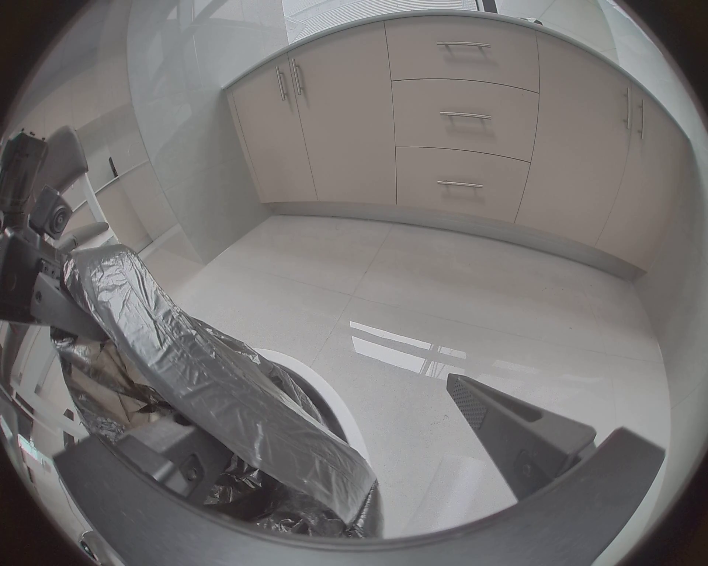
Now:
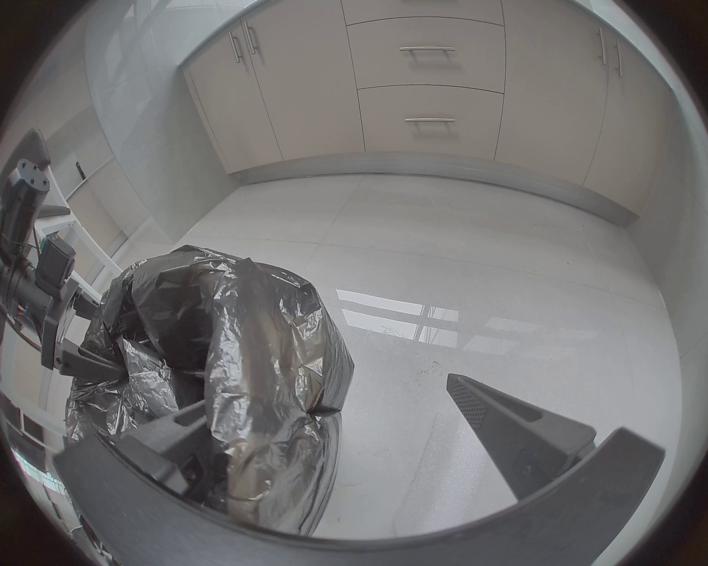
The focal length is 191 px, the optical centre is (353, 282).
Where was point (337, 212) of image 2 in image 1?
[367, 264]
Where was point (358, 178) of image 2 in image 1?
[386, 227]
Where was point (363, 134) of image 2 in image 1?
[397, 189]
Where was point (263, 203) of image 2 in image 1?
[296, 240]
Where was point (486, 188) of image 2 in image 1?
[504, 247]
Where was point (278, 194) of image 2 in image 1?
[311, 232]
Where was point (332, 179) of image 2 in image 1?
[362, 225]
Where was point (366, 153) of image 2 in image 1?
[397, 205]
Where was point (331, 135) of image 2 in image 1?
[366, 185]
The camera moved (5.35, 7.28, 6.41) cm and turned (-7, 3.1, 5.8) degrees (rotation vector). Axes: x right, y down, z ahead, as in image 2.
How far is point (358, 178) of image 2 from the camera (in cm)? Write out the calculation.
Match in image 1: (386, 227)
Lens distortion: too large to triangulate
Depth ≈ 72.0 cm
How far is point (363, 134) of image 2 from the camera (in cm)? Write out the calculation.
Match in image 1: (397, 189)
Lens distortion: too large to triangulate
Depth ≈ 56.4 cm
